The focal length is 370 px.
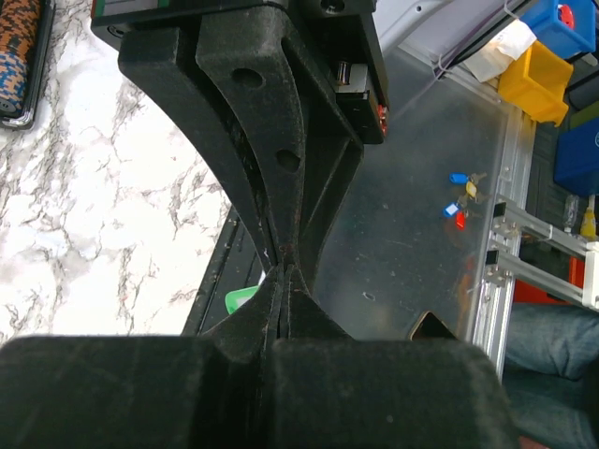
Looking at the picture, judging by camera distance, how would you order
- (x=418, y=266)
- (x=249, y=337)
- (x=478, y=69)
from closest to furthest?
(x=249, y=337) → (x=418, y=266) → (x=478, y=69)

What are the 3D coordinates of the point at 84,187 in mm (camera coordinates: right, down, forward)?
(-309, -59, 517)

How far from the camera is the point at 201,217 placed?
0.57 m

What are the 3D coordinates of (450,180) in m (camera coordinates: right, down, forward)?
(0.312, -0.103, 0.766)

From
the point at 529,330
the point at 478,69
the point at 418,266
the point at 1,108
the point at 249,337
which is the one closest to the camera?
the point at 249,337

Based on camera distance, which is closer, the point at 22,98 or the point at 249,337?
the point at 249,337

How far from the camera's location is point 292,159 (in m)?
0.12

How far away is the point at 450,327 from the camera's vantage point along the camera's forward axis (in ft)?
2.33

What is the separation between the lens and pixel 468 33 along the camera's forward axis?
2.349ft

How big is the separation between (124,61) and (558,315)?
40.82 inches

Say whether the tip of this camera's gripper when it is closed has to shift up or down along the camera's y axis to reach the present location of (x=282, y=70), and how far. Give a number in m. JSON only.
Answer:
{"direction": "up", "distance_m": 0.057}

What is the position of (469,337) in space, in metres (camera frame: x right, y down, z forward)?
(0.332, 0.215, 0.721)

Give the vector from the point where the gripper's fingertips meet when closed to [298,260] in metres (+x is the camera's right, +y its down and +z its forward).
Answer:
(0.005, -0.006, 0.005)

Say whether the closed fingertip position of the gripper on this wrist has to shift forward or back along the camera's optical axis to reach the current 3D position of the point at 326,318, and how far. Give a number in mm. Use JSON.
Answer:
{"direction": "back", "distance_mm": 59}

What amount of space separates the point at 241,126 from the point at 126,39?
4.1 cm

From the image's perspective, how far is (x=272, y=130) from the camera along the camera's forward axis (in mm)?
111

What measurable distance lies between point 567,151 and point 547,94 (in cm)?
165.5

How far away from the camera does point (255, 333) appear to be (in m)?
0.08

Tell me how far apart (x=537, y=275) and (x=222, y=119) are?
85.1 centimetres

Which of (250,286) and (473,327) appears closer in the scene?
(250,286)

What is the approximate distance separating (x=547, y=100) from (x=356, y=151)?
88.9cm

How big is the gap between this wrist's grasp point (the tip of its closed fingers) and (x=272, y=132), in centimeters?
6.1

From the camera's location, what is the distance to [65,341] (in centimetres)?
3.3

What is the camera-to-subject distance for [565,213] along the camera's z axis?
214.5 centimetres

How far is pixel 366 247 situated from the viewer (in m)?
0.67

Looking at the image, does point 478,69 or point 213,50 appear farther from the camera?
point 478,69

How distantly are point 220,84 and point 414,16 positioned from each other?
1.297 ft
